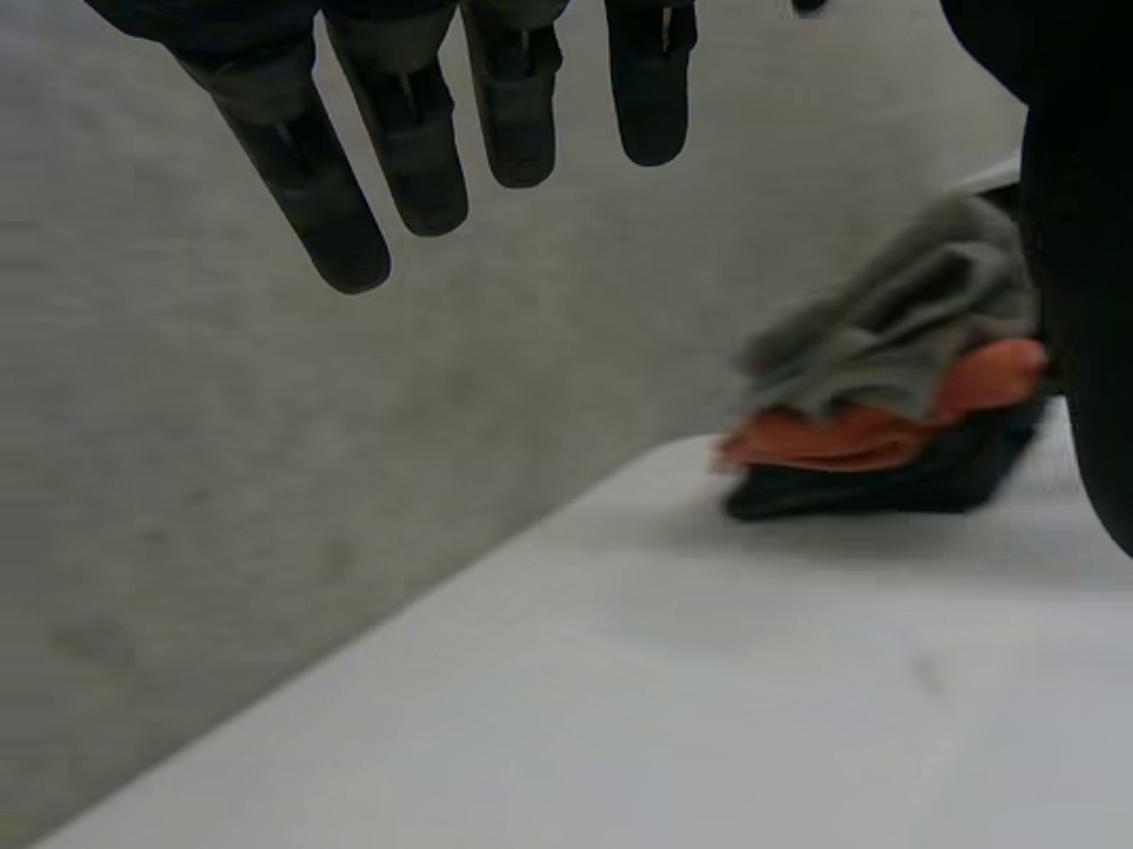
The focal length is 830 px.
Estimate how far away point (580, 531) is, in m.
0.80
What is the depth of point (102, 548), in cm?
58.2
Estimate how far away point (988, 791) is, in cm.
32.7
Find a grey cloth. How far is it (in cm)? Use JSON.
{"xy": [948, 289], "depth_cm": 53.1}
